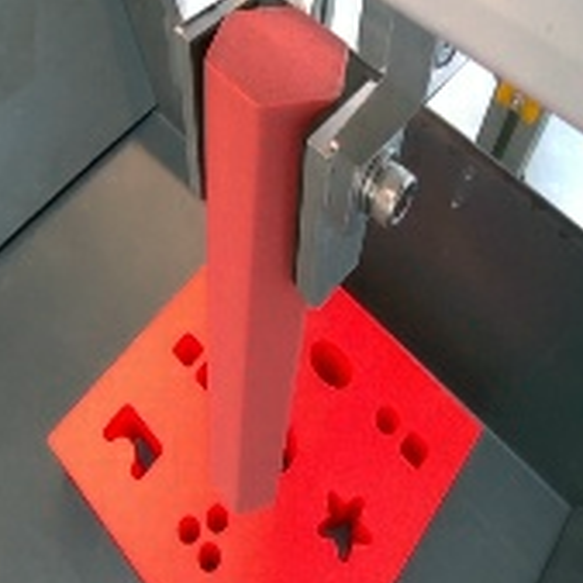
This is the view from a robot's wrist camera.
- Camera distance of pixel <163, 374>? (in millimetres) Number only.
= 407
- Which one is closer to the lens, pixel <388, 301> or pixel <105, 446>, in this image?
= pixel <105, 446>
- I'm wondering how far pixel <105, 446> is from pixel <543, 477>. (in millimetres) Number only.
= 351
